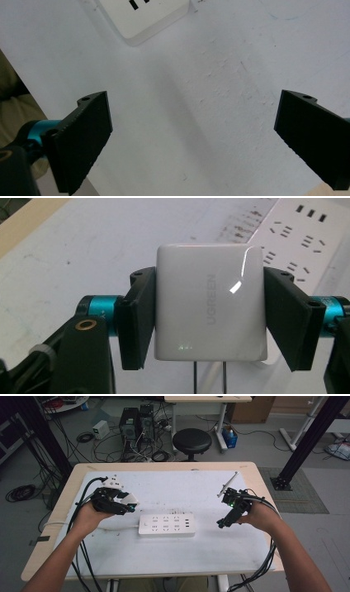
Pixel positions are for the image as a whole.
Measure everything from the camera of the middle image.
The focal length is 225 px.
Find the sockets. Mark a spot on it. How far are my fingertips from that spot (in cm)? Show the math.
Where the fingertips would meet: pixel (208, 297), depth ≈ 11.4 cm
Sockets: pixel (300, 240), depth ≈ 25.1 cm
Ahead = object depth - fingertip depth = 25.1 - 11.4 = 13.7 cm
Right of the fingertips ≈ 11.6 cm
Down from the fingertips ≈ -5.5 cm
Total distance = √(ahead² + right² + down²) = √(13.7² + 11.6² + (-5.5)²) = 18.8 cm
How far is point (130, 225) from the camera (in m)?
0.322
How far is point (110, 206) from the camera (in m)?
0.342
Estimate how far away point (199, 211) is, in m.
0.320
